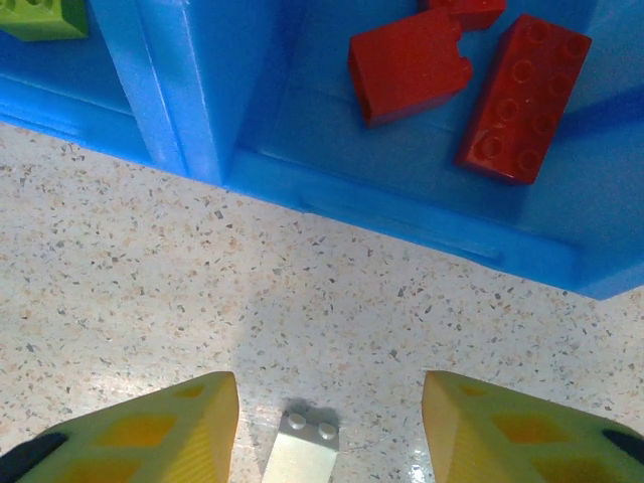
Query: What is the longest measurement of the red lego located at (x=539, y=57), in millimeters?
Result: About 65 millimeters.
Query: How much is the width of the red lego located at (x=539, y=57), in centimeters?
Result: About 3.4 centimeters.
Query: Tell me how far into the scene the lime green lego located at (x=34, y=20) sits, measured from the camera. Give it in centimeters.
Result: About 16.6 centimeters.
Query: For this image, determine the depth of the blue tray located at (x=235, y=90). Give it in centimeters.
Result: About 12.0 centimeters.
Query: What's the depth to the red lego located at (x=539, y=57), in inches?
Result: About 6.3 inches.
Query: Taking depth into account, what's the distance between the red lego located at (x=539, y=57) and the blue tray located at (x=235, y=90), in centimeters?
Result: About 12.7 centimeters.
